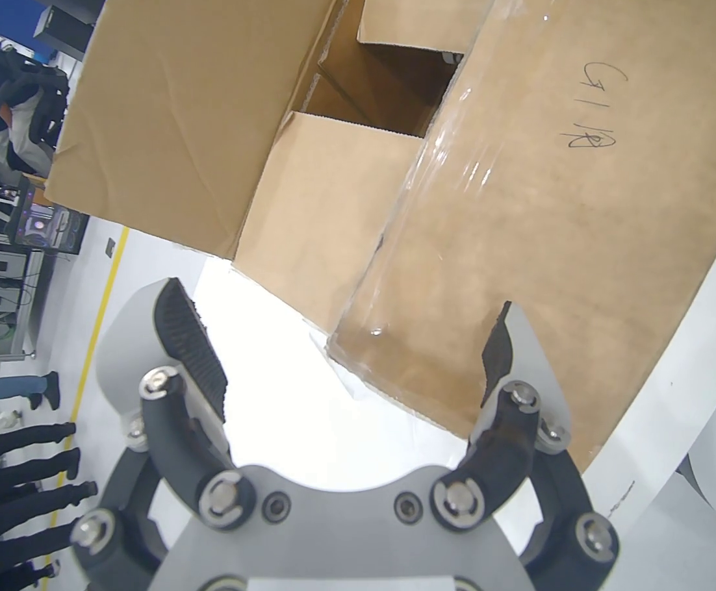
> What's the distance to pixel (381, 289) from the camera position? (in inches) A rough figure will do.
6 inches
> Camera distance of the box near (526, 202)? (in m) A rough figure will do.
0.14 meters
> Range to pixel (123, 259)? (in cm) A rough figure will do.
201 centimeters
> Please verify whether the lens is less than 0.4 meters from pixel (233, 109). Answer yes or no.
Yes
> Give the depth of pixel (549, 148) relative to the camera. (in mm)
134 millimeters
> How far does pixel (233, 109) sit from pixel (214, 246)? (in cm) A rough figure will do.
9 centimeters
